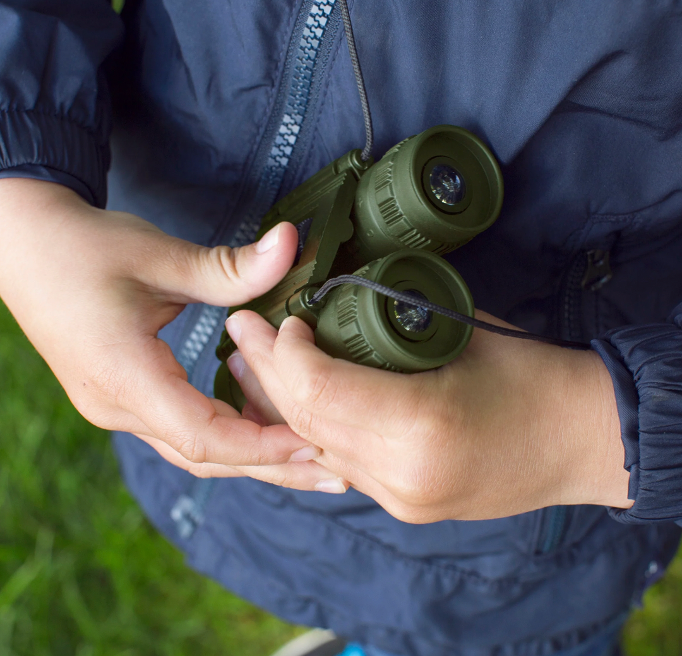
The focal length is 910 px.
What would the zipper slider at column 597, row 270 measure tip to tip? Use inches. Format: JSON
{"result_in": 0.5}
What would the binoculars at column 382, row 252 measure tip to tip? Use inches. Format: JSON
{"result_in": 3.8}
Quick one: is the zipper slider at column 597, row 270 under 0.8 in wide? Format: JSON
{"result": true}
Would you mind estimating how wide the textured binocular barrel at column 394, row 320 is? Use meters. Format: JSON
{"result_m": 0.041}
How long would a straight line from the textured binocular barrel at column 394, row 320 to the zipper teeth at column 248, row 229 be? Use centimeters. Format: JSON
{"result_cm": 8.5}
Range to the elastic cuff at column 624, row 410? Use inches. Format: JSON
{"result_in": 9.7}
